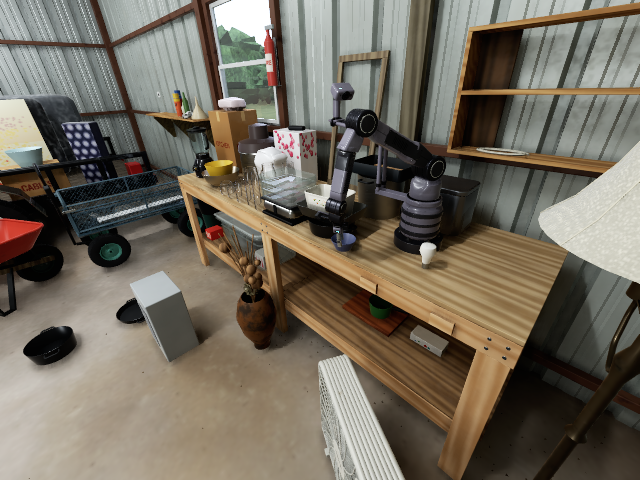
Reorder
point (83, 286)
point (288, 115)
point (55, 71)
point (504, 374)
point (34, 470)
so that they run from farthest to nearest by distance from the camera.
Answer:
point (55, 71), point (83, 286), point (288, 115), point (34, 470), point (504, 374)

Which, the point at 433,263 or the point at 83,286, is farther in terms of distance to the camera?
the point at 83,286

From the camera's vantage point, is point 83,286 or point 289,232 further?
point 83,286

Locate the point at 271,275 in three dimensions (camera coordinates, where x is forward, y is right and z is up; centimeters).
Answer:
(175.9, -30.2, -22.1)

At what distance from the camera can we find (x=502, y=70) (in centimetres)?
117.5

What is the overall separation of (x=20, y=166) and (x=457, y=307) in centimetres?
427.5

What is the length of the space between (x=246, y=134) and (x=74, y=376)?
1996 millimetres

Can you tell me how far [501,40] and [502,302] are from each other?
1044 mm

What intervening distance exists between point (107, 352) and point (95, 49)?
538.3 centimetres

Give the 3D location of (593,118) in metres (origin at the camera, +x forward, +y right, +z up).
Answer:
(1.085, 1.050, 0.466)

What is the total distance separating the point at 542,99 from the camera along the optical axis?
116.5 centimetres

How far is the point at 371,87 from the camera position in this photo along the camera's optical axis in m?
1.700

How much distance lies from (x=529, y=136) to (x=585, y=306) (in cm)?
83.3

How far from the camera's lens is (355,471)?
82.9 centimetres

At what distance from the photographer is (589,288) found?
4.244 feet

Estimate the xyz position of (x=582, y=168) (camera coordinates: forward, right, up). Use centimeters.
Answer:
(102.2, 94.9, 25.8)

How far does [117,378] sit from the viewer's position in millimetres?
1693

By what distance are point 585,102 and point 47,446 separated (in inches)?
110.96

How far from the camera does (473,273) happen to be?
105.4 centimetres

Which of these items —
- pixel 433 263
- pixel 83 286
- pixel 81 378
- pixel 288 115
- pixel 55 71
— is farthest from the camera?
pixel 55 71

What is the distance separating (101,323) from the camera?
2099mm

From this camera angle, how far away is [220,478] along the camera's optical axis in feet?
4.079

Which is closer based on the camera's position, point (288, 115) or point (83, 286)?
point (288, 115)
